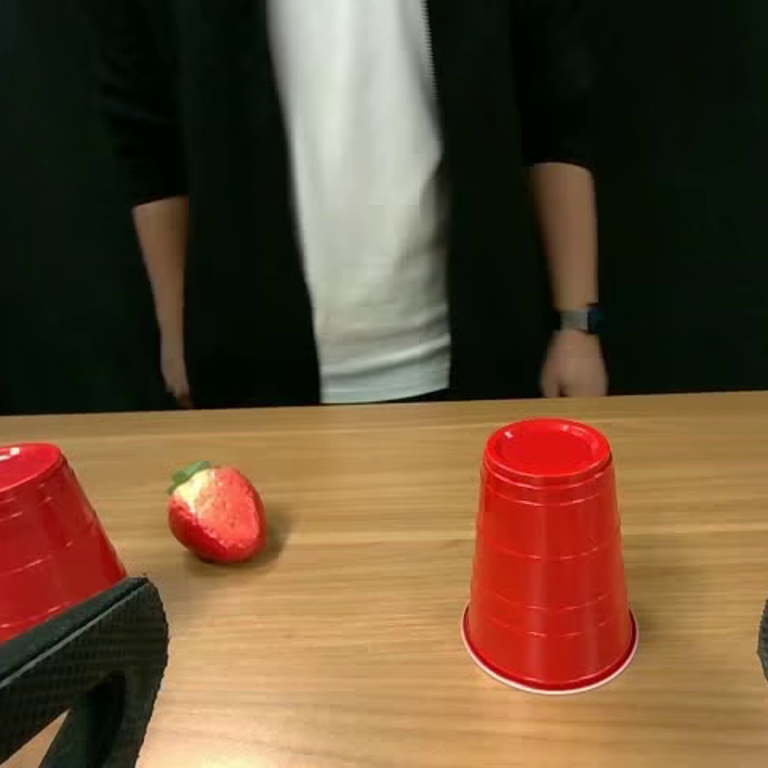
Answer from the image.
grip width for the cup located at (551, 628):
7 cm
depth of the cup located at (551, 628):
30 cm
